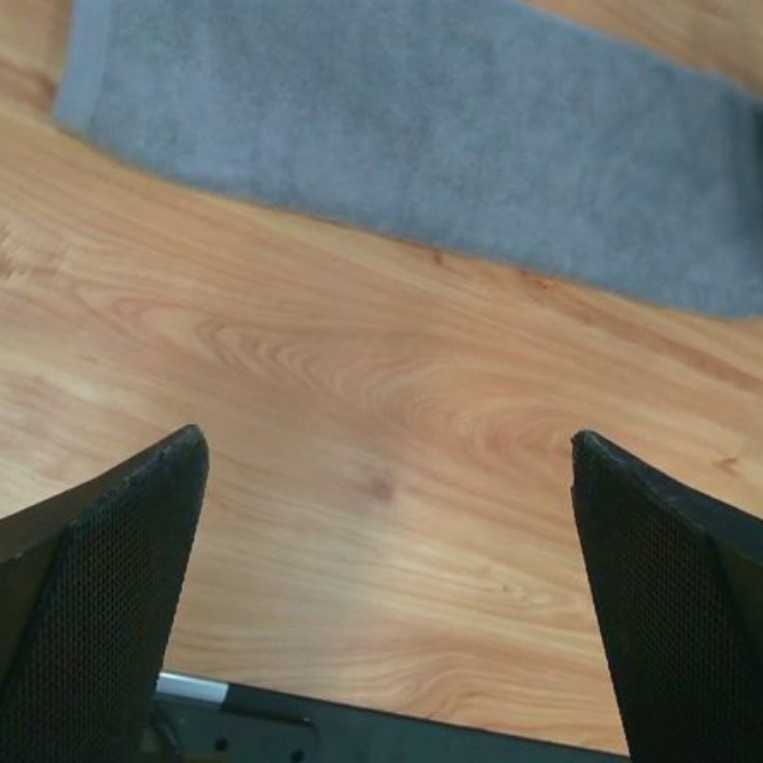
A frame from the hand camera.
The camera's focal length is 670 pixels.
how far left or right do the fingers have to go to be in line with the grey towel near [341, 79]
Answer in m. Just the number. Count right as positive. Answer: -0.030
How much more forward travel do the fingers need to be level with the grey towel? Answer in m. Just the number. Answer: 0.289
